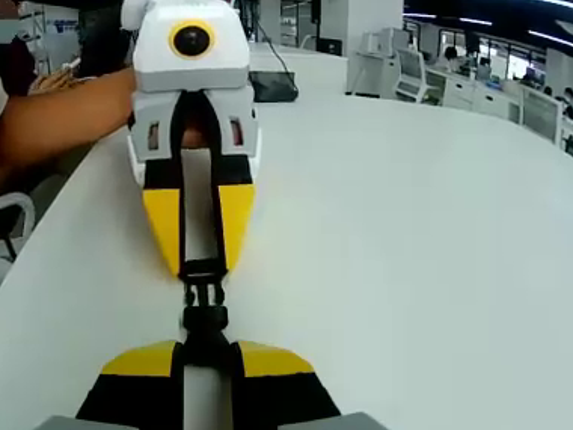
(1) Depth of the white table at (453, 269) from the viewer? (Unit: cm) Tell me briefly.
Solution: I'd estimate 19.4 cm.
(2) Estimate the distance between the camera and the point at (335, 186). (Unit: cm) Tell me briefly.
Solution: Depth: 27.8 cm.
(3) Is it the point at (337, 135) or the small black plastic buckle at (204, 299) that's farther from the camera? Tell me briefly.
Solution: The point at (337, 135) is further.
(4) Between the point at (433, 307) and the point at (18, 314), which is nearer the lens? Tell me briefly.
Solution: The point at (18, 314) is the nearer one.
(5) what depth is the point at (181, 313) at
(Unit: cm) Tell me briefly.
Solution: Maybe 14.3 cm.
